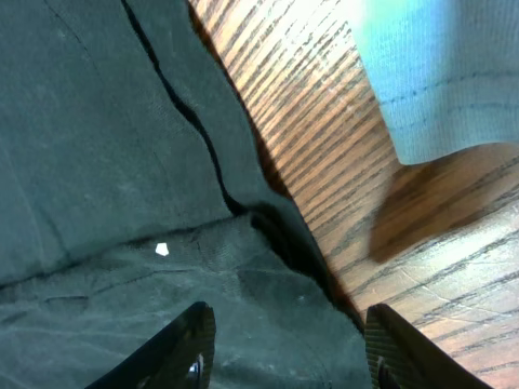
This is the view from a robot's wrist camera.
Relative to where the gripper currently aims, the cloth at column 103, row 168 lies 0.065 meters to the left and 0.028 meters up.
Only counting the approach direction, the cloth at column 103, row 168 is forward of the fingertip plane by 0.043 meters.
